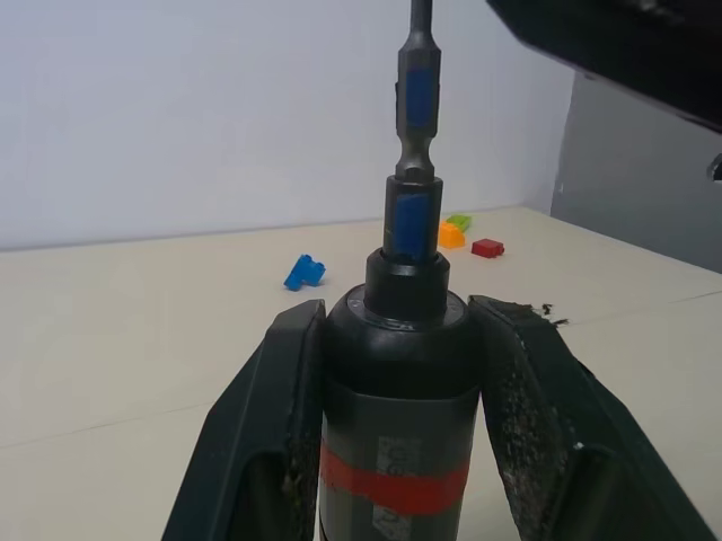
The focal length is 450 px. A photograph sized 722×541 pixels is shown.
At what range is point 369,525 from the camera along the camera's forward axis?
89 millimetres

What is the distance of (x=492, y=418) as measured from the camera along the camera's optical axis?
0.082 m

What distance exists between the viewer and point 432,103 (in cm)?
7.8

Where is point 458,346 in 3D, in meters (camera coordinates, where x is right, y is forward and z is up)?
(0.018, 0.083, -0.014)

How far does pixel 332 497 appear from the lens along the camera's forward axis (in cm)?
9.4

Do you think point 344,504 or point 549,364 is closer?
point 549,364

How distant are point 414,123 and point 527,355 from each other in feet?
0.142

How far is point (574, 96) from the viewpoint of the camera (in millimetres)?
865

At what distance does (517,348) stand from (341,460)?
4.2 cm

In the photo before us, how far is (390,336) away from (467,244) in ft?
2.002

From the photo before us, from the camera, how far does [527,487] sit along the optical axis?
0.068 meters

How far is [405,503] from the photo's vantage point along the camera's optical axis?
0.087 m

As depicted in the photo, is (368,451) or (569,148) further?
(569,148)

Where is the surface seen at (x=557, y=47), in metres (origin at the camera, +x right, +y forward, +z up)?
(0.029, 0.067, 0.033)

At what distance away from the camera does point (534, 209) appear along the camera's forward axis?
936 mm

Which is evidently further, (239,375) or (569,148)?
(569,148)

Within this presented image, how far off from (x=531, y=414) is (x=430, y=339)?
0.073 ft
